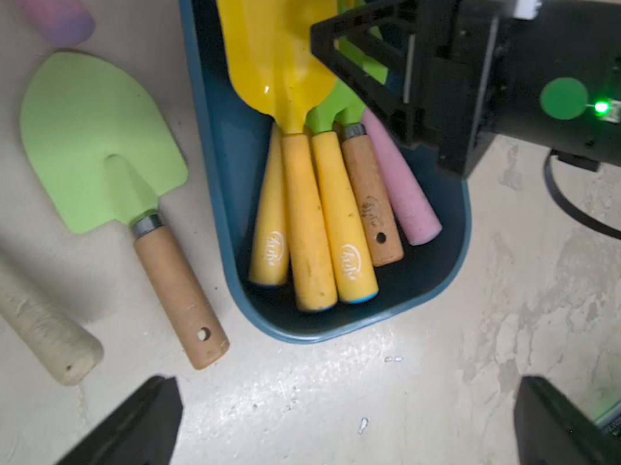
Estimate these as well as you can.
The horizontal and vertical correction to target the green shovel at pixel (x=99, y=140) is 15cm to the left and 0cm up.
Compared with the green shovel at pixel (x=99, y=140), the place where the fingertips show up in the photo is lower.
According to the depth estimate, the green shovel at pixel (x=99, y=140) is 23cm from the camera.
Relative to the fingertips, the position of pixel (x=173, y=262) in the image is higher.
